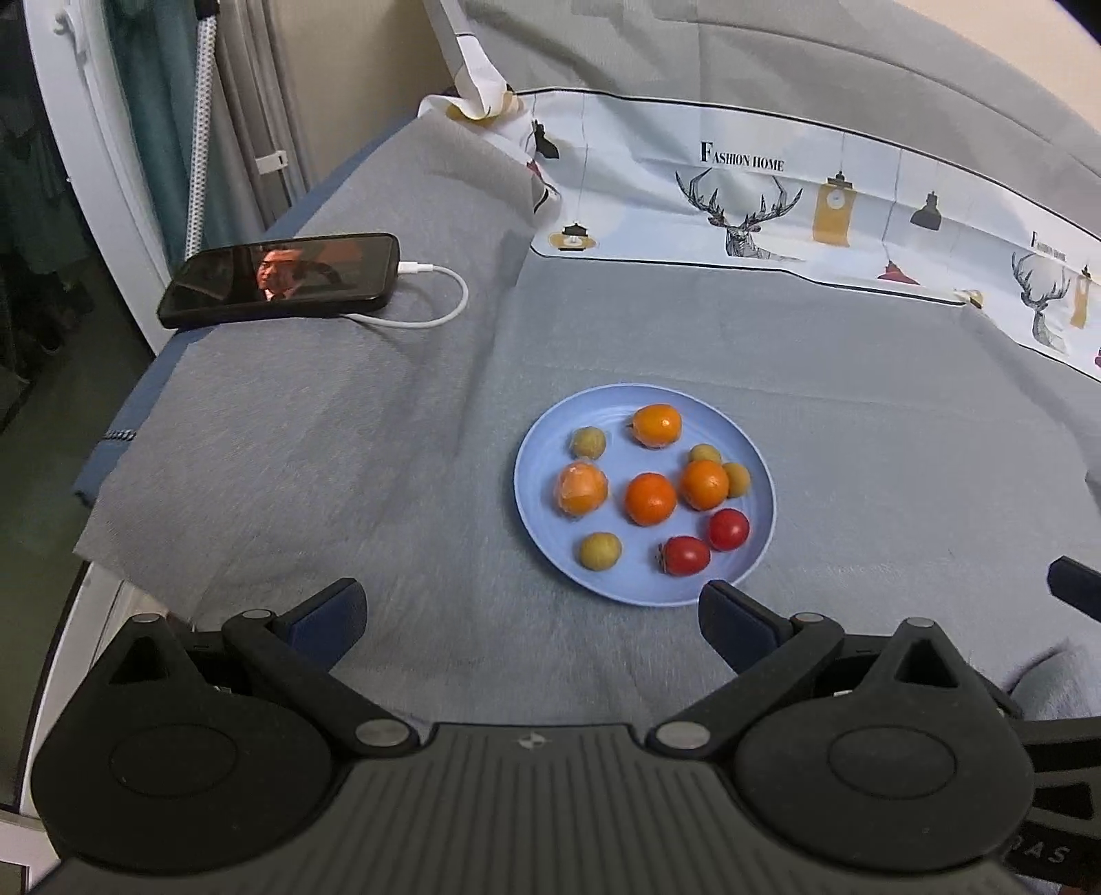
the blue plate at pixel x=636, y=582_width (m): 0.20
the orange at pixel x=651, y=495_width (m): 0.04
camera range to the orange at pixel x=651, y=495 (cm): 35
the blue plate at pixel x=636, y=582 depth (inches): 13
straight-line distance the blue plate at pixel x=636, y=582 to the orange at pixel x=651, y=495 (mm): 62
